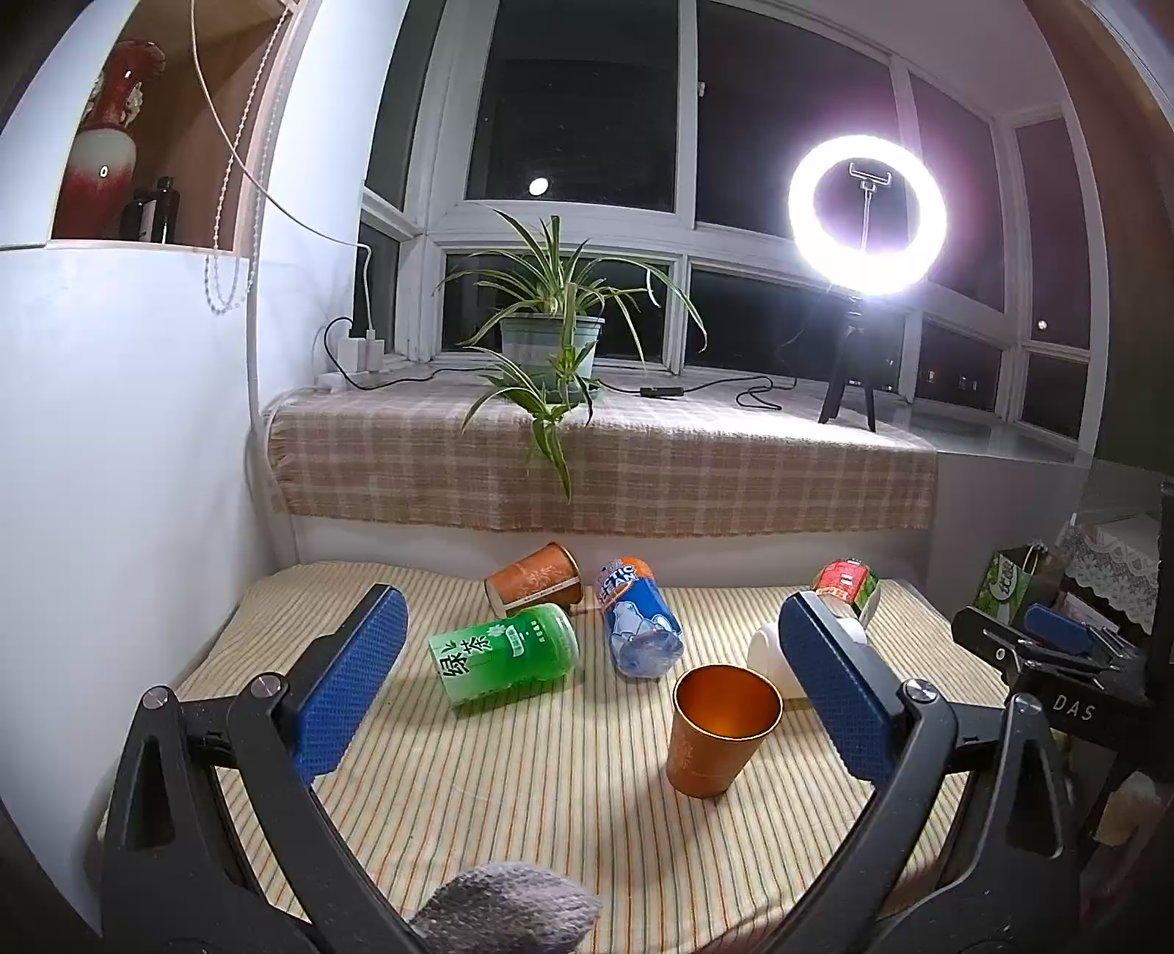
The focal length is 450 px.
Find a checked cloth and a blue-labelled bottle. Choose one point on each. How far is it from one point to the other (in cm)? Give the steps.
Checked cloth: at (661, 470), depth ~ 49.2 cm
Blue-labelled bottle: at (639, 621), depth ~ 35.7 cm
Difference in the image plane ~ 13.2 cm
Depth difference = 49.2 - 35.7 = 13.5 cm
Straight-line distance = sqrt(difference in the image plane**2 + depth difference**2) = sqrt(13.2**2 + 13.5**2) = 18.9 cm
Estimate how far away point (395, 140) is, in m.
0.77
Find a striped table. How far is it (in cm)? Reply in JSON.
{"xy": [514, 808], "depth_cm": 23.2}
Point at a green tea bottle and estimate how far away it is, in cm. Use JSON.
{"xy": [507, 657], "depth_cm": 30.9}
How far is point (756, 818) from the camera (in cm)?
23.6
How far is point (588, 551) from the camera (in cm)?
51.6
